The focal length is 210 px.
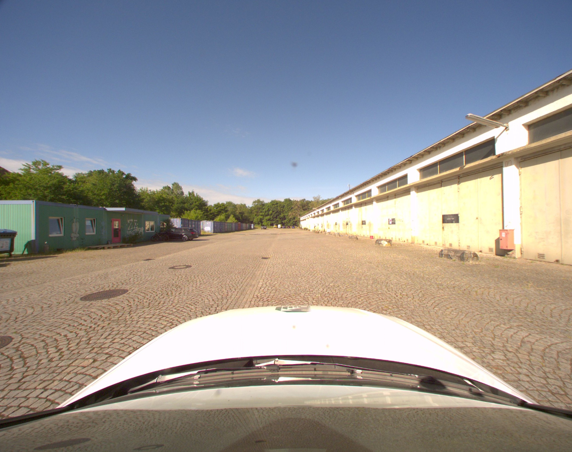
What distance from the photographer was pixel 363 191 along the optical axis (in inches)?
899

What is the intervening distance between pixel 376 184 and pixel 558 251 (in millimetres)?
13618

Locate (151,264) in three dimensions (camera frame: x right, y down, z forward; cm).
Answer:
(-577, 163, 894)

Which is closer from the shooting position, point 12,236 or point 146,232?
point 12,236

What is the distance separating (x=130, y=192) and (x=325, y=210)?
140ft

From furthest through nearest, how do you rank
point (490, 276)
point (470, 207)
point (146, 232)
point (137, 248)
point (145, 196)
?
point (145, 196), point (146, 232), point (137, 248), point (470, 207), point (490, 276)

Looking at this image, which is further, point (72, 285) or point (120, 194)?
point (120, 194)

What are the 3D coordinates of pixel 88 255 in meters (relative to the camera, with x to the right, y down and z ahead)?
(-11.25, 1.68, 11.95)

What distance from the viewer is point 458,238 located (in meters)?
10.7

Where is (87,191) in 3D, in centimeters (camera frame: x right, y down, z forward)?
(-3717, -597, 3926)

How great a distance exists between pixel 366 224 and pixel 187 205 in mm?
68865

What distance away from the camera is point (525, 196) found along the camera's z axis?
7.73m

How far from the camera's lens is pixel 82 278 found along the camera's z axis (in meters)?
6.74

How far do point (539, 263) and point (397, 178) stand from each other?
10.5 meters

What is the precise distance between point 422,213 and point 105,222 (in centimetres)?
2326

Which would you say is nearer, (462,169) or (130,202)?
(462,169)

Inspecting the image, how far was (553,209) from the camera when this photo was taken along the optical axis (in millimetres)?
6920

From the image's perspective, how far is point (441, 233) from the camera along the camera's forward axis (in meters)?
11.9

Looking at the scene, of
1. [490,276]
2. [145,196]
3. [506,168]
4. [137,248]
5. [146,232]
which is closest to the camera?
[490,276]

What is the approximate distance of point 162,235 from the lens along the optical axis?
21534 millimetres

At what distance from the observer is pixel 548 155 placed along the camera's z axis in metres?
7.03

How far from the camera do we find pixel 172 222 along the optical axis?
29971 mm

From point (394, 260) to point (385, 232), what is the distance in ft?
36.6
